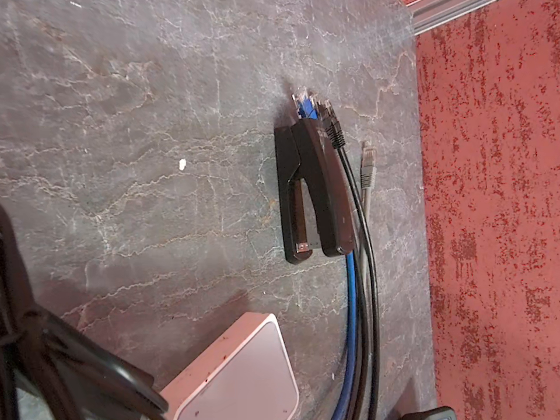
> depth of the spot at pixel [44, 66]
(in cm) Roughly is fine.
Estimated at 18 cm.
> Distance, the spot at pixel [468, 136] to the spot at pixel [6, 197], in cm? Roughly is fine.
It comes to 64 cm.
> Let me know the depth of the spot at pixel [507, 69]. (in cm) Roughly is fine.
64 cm, roughly.
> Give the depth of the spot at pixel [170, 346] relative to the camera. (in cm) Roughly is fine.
It's 22 cm away.
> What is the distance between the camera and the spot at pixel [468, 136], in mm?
I'd estimate 655 mm.
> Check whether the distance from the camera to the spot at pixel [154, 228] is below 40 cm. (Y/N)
Y.
